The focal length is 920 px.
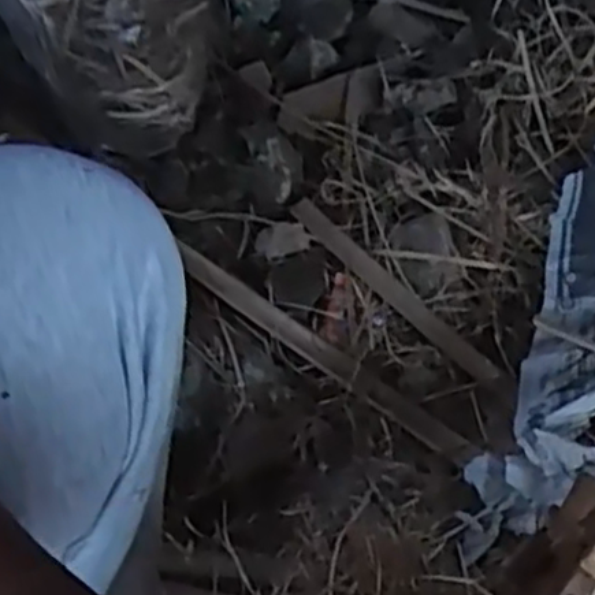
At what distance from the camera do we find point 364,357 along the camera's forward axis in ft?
2.942

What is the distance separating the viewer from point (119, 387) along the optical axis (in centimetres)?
40.2

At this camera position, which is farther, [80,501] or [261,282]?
[261,282]

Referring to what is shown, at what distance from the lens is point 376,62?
1.137 metres

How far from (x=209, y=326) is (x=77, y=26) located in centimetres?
31.4

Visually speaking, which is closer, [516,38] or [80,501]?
[80,501]

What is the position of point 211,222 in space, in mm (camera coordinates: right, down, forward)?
(-91, -76, 1001)

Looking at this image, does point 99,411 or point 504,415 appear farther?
point 504,415

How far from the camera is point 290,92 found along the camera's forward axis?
112.5 centimetres

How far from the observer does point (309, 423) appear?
84.7cm

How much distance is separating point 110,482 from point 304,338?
516 millimetres

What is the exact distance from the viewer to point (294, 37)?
1189 millimetres

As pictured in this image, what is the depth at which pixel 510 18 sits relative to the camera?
1.110 meters

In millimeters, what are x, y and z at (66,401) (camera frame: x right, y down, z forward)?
(-95, 44, 381)

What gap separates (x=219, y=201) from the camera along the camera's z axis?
1.022 m

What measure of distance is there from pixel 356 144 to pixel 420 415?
35.0cm

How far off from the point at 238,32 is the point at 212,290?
0.405 meters

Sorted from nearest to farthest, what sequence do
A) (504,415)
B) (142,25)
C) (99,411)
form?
1. (99,411)
2. (504,415)
3. (142,25)

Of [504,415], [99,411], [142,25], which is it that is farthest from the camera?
[142,25]

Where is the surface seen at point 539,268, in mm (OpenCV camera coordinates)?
(250, -27, 953)

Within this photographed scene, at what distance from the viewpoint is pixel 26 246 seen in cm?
38.4

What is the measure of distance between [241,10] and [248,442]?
0.592 meters

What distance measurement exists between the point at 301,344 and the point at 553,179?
324 mm
